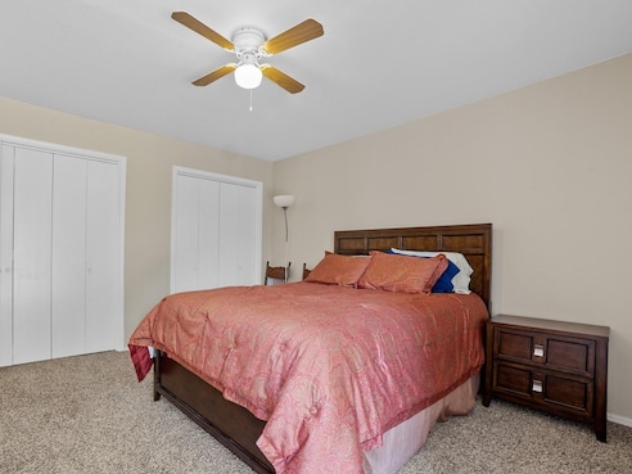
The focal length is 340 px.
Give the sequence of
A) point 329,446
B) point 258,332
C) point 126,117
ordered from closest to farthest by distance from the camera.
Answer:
point 329,446
point 258,332
point 126,117

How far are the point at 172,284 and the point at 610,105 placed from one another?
4275 mm

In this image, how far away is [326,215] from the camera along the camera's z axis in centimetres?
437

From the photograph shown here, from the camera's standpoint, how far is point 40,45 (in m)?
2.14

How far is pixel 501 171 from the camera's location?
10.1 feet

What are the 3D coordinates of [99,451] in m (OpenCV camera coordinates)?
(-1.18, 1.17, 1.69)

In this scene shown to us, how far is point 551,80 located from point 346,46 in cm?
167

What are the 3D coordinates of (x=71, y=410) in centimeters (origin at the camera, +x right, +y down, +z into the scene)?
(-167, 118, 211)

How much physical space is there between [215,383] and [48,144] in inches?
119

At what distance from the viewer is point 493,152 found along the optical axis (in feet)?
10.3

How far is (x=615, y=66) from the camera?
263 cm

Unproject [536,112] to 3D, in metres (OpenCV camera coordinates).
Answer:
(1.69, -0.96, 2.93)

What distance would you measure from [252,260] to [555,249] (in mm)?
3486

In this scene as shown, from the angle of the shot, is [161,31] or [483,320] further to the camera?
[483,320]

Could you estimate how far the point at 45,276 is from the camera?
3.11 meters

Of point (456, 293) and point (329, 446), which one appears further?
point (456, 293)

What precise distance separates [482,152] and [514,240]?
0.81m

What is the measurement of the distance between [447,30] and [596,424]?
8.25 feet

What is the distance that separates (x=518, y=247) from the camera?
296cm

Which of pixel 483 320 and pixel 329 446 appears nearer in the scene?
pixel 329 446

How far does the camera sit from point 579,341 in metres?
2.27

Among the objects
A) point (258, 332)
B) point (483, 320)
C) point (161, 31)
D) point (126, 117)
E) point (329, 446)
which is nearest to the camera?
point (329, 446)

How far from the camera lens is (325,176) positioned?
14.5 ft
